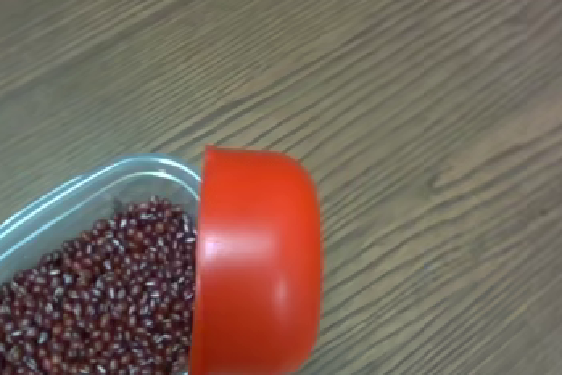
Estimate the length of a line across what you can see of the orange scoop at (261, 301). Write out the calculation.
Actual size ≈ 2.5 cm
Edges: (196, 297), (318, 305)
Size in pixels = √((318 - 196)² + (305 - 297)²) = 122 px
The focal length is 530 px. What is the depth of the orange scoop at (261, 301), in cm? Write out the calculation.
Depth = focal length · actual size / size in pixels = 530 · 2.5 / 122 = 10.9 cm
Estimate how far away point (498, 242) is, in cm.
33.8
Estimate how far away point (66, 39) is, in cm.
35.3
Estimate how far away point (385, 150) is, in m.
0.347
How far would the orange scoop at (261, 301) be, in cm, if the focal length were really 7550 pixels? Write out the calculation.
Depth = focal length · actual size / size in pixels = 7550 · 2.5 / 122 = 154.7 cm
